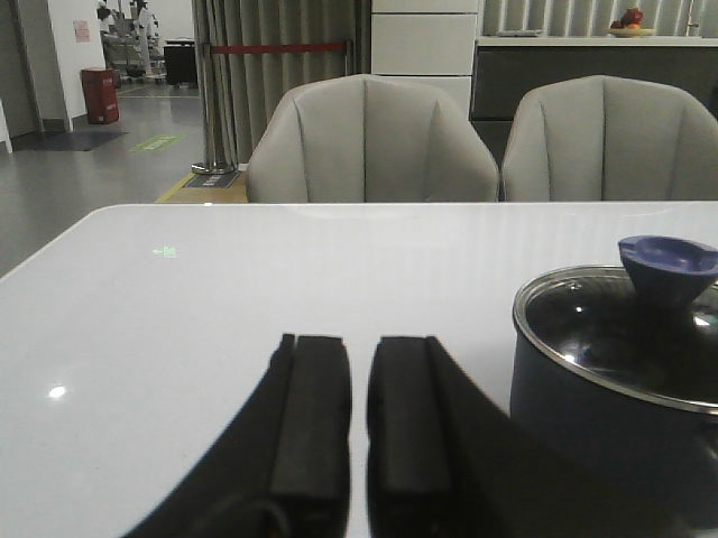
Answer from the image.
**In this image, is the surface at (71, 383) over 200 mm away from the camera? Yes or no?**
Yes

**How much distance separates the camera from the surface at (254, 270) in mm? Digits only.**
641

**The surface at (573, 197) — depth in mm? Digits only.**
1171

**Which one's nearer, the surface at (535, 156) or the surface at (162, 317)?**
surface at (162, 317)

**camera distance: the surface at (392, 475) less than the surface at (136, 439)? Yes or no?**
Yes

